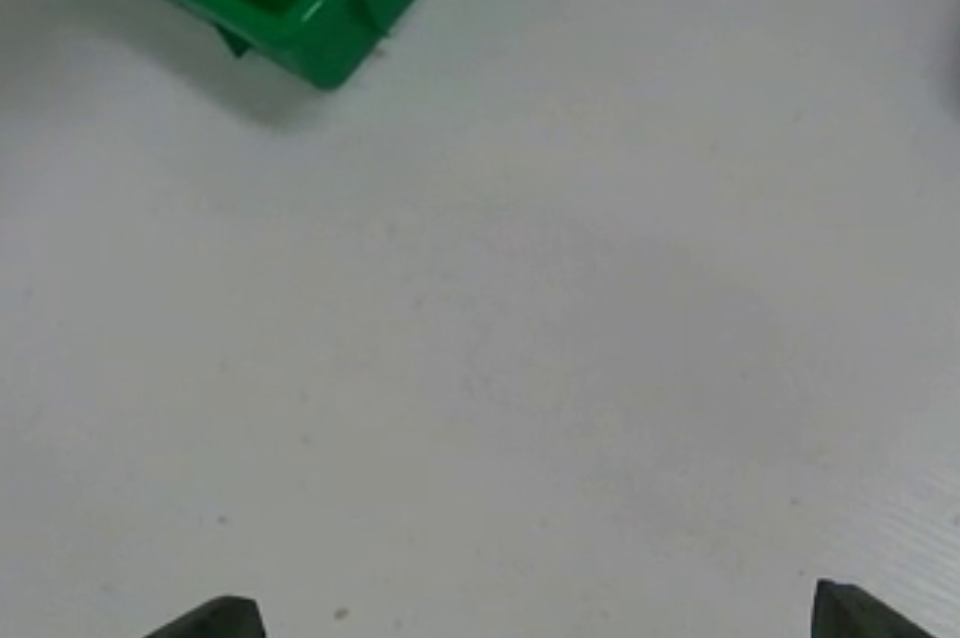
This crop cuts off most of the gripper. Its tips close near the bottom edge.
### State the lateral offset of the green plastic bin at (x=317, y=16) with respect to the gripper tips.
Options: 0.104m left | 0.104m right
0.104m left

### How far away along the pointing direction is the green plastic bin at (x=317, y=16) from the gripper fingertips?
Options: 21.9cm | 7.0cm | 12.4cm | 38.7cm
38.7cm

